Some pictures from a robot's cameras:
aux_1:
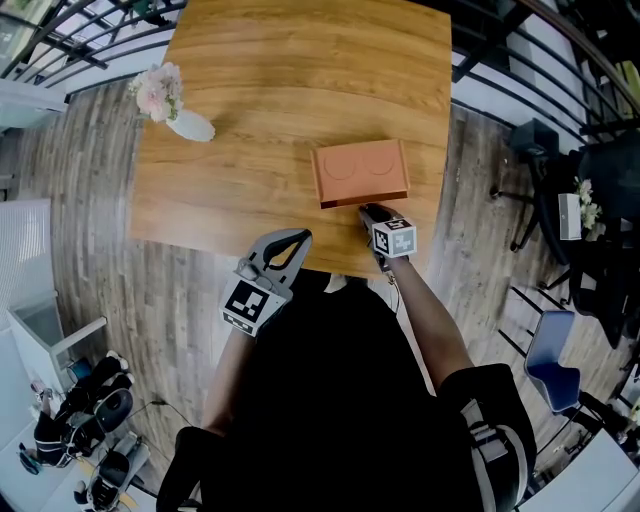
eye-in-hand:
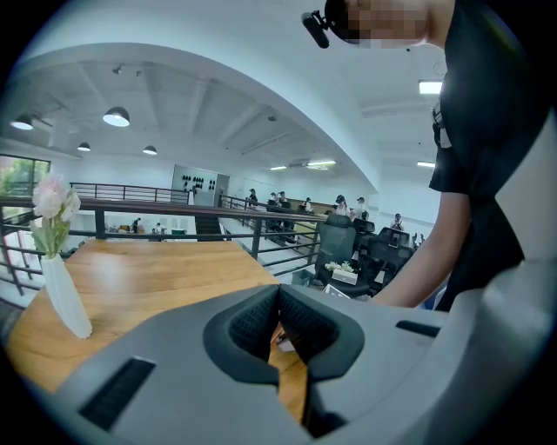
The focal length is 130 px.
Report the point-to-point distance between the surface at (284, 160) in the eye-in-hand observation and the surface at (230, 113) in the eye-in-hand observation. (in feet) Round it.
~11 ft
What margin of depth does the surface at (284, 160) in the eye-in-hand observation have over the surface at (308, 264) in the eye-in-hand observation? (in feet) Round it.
My estimate is 13 ft.
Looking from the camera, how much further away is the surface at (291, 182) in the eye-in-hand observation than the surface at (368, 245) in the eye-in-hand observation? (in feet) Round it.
The surface at (291, 182) in the eye-in-hand observation is 17 ft farther back.
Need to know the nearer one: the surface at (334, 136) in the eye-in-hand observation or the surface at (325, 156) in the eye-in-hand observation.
Should be the surface at (334, 136) in the eye-in-hand observation.
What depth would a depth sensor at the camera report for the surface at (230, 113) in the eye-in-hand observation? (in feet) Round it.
12 ft.
